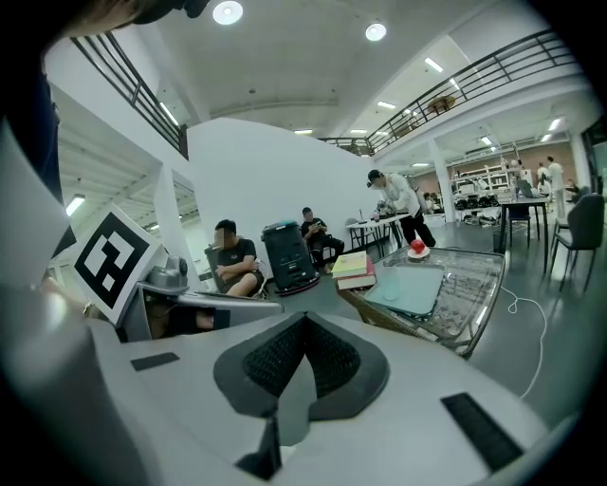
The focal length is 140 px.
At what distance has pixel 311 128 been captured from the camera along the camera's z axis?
449.6 centimetres

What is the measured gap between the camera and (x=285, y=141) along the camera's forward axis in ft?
8.410

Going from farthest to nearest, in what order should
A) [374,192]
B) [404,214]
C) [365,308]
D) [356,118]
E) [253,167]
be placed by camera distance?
[356,118], [374,192], [253,167], [404,214], [365,308]

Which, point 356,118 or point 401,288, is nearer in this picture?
point 401,288

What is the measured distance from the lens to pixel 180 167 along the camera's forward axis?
182.6cm

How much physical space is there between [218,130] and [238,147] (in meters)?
0.630

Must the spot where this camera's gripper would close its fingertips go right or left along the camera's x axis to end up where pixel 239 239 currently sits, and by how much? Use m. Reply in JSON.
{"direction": "left", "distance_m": 0.718}

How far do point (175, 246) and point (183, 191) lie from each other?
1.945 metres

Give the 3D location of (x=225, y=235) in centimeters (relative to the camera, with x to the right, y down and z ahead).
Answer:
(-82.9, -6.7, 137.9)

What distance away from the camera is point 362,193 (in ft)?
10.469

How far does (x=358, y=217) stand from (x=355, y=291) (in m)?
2.851

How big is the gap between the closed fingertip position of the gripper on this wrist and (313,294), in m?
1.925

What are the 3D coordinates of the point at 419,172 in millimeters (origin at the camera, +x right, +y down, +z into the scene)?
(4283, -2621, 4215)

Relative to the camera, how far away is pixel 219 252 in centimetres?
144.7

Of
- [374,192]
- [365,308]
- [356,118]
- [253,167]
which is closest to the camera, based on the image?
[365,308]

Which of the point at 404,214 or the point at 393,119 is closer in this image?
the point at 404,214

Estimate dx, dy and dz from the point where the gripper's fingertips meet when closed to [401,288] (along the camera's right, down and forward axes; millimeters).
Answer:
(384, 126, 380)

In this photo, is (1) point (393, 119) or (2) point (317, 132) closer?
(1) point (393, 119)

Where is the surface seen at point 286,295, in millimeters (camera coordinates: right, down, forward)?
(-269, 789, 2038)

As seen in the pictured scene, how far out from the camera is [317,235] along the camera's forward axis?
2546 millimetres

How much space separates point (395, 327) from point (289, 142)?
325.2 centimetres

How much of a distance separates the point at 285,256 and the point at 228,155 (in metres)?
2.198

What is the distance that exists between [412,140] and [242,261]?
5.213 meters

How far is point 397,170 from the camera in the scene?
14.687 ft

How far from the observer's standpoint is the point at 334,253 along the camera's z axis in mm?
2760

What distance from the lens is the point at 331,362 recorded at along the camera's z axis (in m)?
0.071

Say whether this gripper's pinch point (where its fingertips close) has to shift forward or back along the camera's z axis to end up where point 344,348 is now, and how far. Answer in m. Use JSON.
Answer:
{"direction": "back", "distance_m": 0.043}
